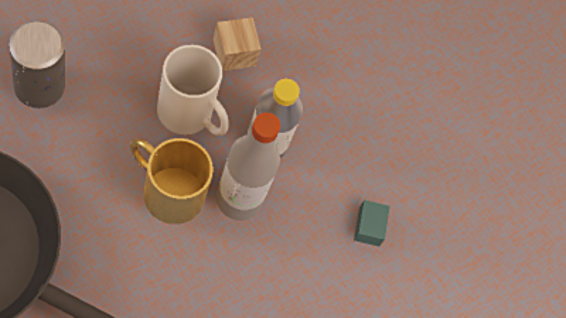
Quick one: depth of the can located at (37, 64)? Reply in plain English.
Answer: Somewhere near 1.36 m.
What's the range from the camera to the mug located at (174, 175)? Reply in plain English.
Answer: Its depth is about 1.46 m.
camera to point (207, 170) distance pls
Reply in plain English.
Answer: Estimated at 1.40 m.
